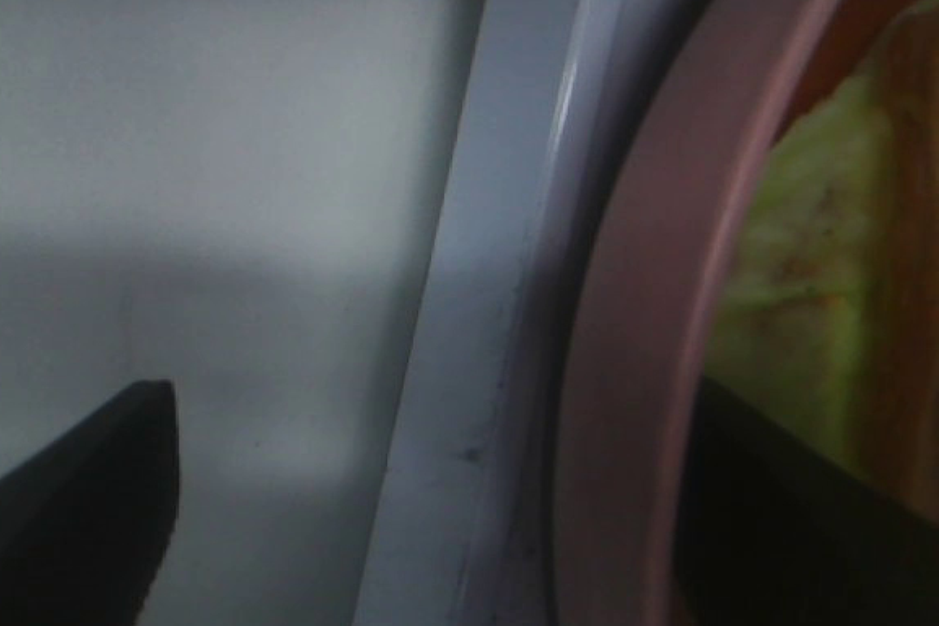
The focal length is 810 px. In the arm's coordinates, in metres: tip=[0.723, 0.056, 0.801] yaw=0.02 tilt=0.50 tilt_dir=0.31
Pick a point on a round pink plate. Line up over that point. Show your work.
Round pink plate: at (638, 358)
Where the gripper would land: (298, 332)
Error right in the image ≈ 0.010 m
Error up in the image ≈ 0.023 m (as if seen from straight overhead; perspective puts the point's pixel below the landing spot)
Image right, in the arm's axes = (cos(yaw), sin(yaw)) = (cos(0.02), sin(0.02)) = (1.000, 0.020)
Image up, in the arm's axes = (-sin(yaw), cos(yaw)) = (-0.020, 1.000)
Move = error right × image right + error up × image up = 0.010 × (1.000, 0.020) + 0.023 × (-0.020, 1.000) = (0.010, 0.023) m
Goal = tip + move = (0.723, 0.056) + (0.010, 0.023) = (0.733, 0.079) m
Length of the move = √(0.010² + 0.023²) = 0.025 m
Lined up before the move (within 0.02 m)? 0.025 ≥ 0.02, so no
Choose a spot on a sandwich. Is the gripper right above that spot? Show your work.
Sandwich: at (842, 260)
Where the gripper would land: (298, 332)
Error right in the image ≈ 0.052 m
Error up in the image ≈ 0.028 m
Image right, in the arm's axes = (cos(yaw), sin(yaw)) = (cos(0.02), sin(0.02)) = (1.000, 0.020)
Image up, in the arm's axes = (-sin(yaw), cos(yaw)) = (-0.020, 1.000)
Move = error right × image right + error up × image up = 0.052 × (1.000, 0.020) + 0.028 × (-0.020, 1.000) = (0.051, 0.029) m
Goal = tip + move = (0.723, 0.056) + (0.051, 0.029) = (0.774, 0.085) m
Length of the move = √(0.051² + 0.029²) = 0.059 m
Lined up (within 0.02 m)? 0.059 ≥ 0.02, so no
